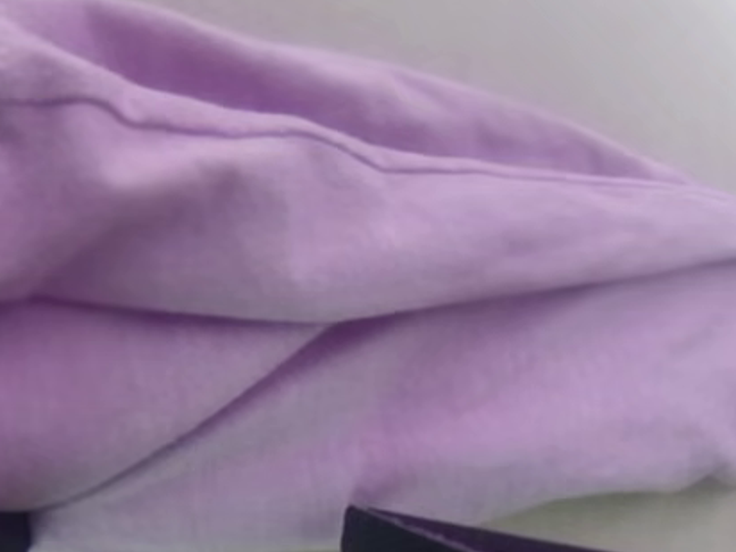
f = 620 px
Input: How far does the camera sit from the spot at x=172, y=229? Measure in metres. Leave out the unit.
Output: 0.100
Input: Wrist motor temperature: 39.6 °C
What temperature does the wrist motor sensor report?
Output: The wrist motor sensor reports 39.6 °C.
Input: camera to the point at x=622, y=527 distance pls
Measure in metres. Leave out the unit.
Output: 0.173
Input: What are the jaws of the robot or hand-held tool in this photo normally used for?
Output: They are normally used for gripping and holding things.
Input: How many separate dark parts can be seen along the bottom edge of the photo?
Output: Two dark parts can be seen along the bottom edge.
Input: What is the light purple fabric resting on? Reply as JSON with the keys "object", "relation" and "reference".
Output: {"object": "light purple fabric", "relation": "on", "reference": "pale surface"}
